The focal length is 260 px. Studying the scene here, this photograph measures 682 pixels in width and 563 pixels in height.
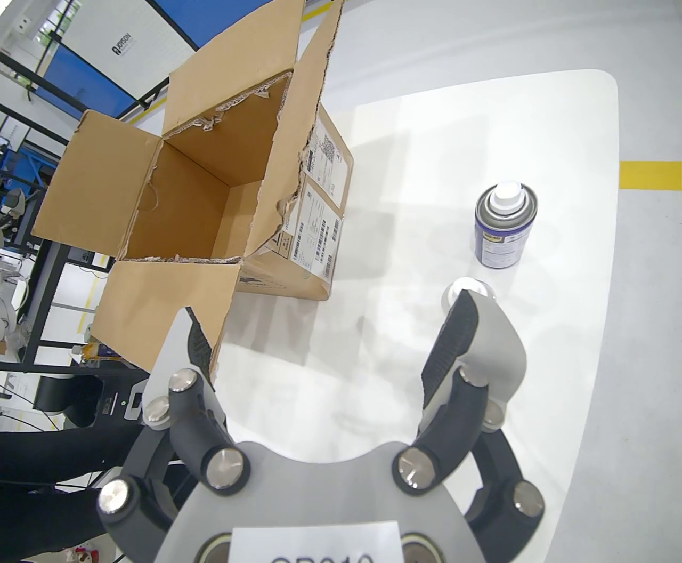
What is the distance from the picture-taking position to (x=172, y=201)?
469mm

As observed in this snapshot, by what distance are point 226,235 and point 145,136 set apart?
220mm

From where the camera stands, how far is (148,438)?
7.6 cm

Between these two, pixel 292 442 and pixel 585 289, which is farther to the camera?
pixel 292 442

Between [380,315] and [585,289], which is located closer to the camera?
[585,289]

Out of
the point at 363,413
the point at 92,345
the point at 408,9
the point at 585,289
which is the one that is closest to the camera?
the point at 585,289

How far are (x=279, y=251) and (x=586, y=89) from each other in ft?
1.337

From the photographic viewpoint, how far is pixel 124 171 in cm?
42.3

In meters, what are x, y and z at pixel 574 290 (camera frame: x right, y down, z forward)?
(0.230, 0.008, 0.238)

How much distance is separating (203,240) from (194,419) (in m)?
0.520

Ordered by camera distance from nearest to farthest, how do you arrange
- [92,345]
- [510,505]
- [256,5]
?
1. [510,505]
2. [92,345]
3. [256,5]

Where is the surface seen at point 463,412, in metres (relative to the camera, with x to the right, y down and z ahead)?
(0.035, 0.036, 0.070)

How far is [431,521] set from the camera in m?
0.052

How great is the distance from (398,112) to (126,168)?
467mm

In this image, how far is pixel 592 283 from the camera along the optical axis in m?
0.231

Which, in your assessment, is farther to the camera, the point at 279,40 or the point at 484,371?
the point at 279,40

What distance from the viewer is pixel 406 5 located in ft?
4.423

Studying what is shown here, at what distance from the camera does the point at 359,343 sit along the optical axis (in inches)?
13.26

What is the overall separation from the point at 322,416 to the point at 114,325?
0.966ft

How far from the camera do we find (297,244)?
28.4cm

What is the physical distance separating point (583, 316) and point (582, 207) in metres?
0.114

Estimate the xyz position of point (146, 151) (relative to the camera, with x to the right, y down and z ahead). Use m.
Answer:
(-0.338, -0.234, 0.440)

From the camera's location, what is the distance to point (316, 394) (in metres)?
0.349
